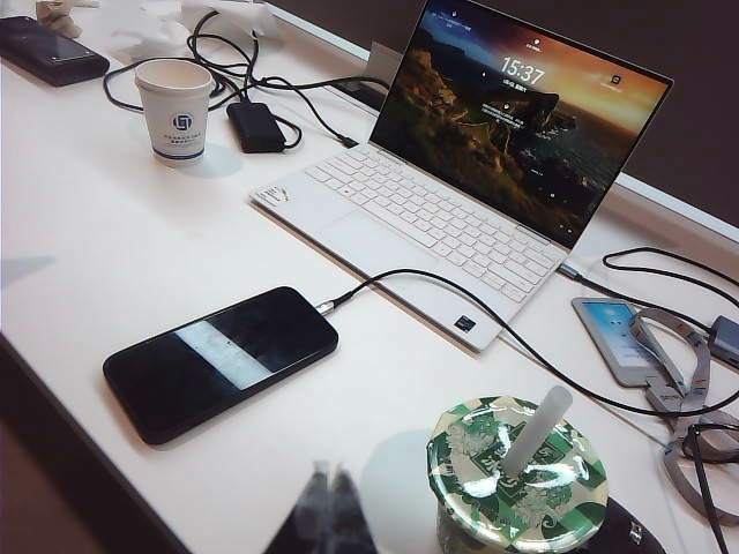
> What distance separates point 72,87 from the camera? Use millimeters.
676
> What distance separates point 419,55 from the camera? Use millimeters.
651
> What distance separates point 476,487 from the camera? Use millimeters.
262
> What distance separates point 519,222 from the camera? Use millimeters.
617
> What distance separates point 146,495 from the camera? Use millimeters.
322
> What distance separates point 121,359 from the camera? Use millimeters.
378
